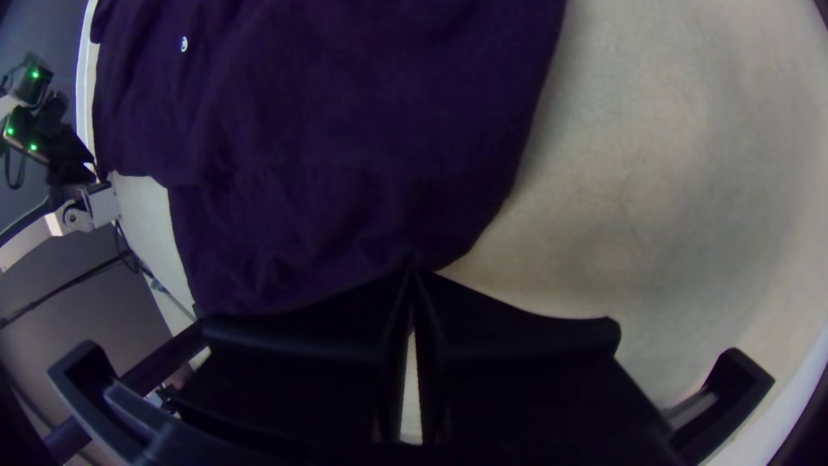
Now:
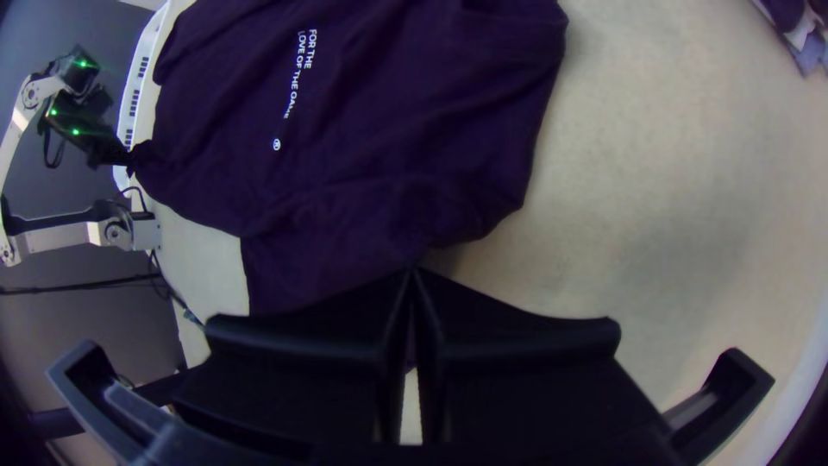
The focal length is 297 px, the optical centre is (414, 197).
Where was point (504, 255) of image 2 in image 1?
[529, 139]
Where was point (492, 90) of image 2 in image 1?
out of view
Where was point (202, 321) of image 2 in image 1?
[171, 292]
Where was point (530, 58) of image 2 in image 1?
out of view
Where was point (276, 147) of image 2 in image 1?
[186, 49]
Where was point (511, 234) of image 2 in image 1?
[539, 102]
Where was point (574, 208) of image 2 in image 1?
[638, 61]
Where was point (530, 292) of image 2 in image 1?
[577, 205]
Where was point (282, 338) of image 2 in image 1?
on the gripper
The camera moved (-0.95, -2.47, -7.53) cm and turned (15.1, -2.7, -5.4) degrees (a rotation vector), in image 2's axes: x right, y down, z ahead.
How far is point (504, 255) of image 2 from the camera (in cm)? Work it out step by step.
In image 1: (529, 139)
Lens distortion: small
Without the rotation = (529, 139) rotated by (-15.1, 2.7, 5.4) degrees = (545, 229)
Disparity in x = 545 - 504 = 41 px
Pixels from centre = 545 - 414 = 131 px
Depth = (focal length * move right - pixels from centre * move ahead) / disparity = (297 * (-0.95) - 131 * (-7.53)) / 41 = (-282.15 - (-986.43)) / 41 = 704.28 / 41 = 17.2 cm
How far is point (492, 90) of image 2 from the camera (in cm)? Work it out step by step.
In image 1: out of view, so can't triangulate
Depth ≈ 15.1 cm
